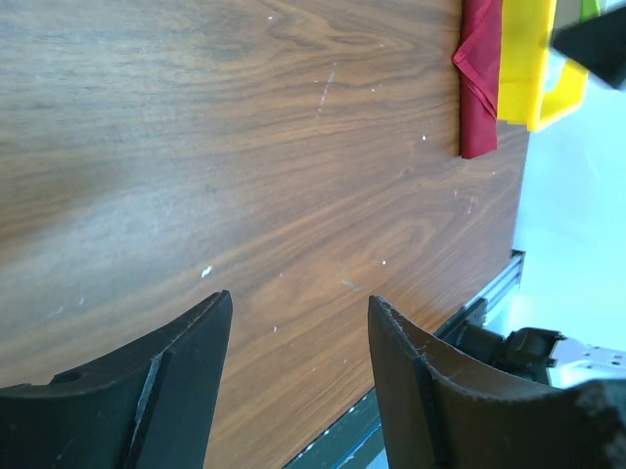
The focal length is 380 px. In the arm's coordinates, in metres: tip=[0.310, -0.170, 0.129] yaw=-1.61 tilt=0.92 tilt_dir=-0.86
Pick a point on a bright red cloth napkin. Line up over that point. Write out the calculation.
Bright red cloth napkin: pixel (476, 58)
Where the gripper would land: (169, 240)
Offset right in the image ≈ 0.350 m
Offset up in the image ≈ 0.146 m
Image right, in the arm's axes = (cos(yaw), sin(yaw)) = (cos(-1.61), sin(-1.61)) = (-0.039, -0.999)
Image up, in the arm's axes = (-sin(yaw), cos(yaw)) = (0.999, -0.039)
Move = offset right × image right + offset up × image up = 0.350 × (-0.039, -0.999) + 0.146 × (0.999, -0.039) = (0.132, -0.355) m
Target = tip + move = (0.310, -0.170) + (0.132, -0.355) = (0.442, -0.525) m
Distance to move = √(0.132² + (-0.355)²) = 0.379 m
Lined up before the move (within 0.02 m)? 0.379 ≥ 0.02, so no
